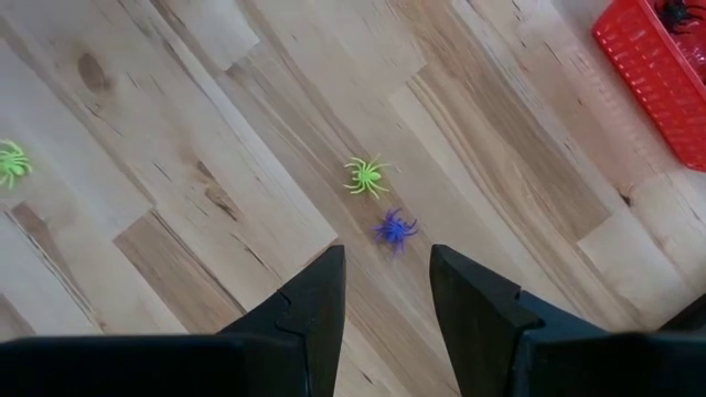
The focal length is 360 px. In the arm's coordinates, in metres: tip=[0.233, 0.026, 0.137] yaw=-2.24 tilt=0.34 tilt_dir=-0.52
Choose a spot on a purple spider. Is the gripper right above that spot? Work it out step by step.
Purple spider: at (395, 229)
Where the gripper would land: (384, 219)
Gap right in the picture ≈ 0.008 m
Gap up in the picture ≈ -0.007 m
Picture right, in the arm's axes = (cos(yaw), sin(yaw)) = (cos(-2.24), sin(-2.24)) = (-0.620, -0.784)
Picture up, in the arm's axes = (-sin(yaw), cos(yaw)) = (0.784, -0.620)
Move = gap right × picture right + gap up × picture up = 0.008 × (-0.620, -0.784) + (-0.007) × (0.784, -0.620) = (-0.010, -0.002) m
New position = tip + move = (0.233, 0.026) + (-0.010, -0.002) = (0.223, 0.024) m
Distance to move = √((-0.010)² + (-0.002)²) = 0.010 m
Lined up (within 0.02 m)? 0.010 < 0.02, so yes
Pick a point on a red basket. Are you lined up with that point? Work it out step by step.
Red basket: at (658, 58)
Where the gripper would land: (384, 219)
Gap right in the picture ≈ 0.164 m
Gap up in the picture ≈ 0.103 m
Picture right, in the arm's axes = (cos(yaw), sin(yaw)) = (cos(-2.24), sin(-2.24)) = (-0.620, -0.784)
Picture up, in the arm's axes = (-sin(yaw), cos(yaw)) = (0.784, -0.620)
Move = gap right × picture right + gap up × picture up = 0.164 × (-0.620, -0.784) + 0.103 × (0.784, -0.620) = (-0.021, -0.192) m
New position = tip + move = (0.233, 0.026) + (-0.021, -0.192) = (0.212, -0.166) m
Distance to move = √((-0.021)² + (-0.192)²) = 0.193 m
Lined up (within 0.02 m)? 0.193 ≥ 0.02, so no
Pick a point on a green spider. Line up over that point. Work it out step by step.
Green spider: at (366, 175)
Where the gripper would land: (384, 219)
Gap right in the picture ≈ -0.013 m
Gap up in the picture ≈ 0.031 m
Picture right, in the arm's axes = (cos(yaw), sin(yaw)) = (cos(-2.24), sin(-2.24)) = (-0.620, -0.784)
Picture up, in the arm's axes = (-sin(yaw), cos(yaw)) = (0.784, -0.620)
Move = gap right × picture right + gap up × picture up = -0.013 × (-0.620, -0.784) + 0.031 × (0.784, -0.620) = (0.032, -0.009) m
New position = tip + move = (0.233, 0.026) + (0.032, -0.009) = (0.265, 0.017) m
Distance to move = √(0.032² + (-0.009)²) = 0.033 m
Already lined up (within 0.02 m)? 0.033 ≥ 0.02, so no
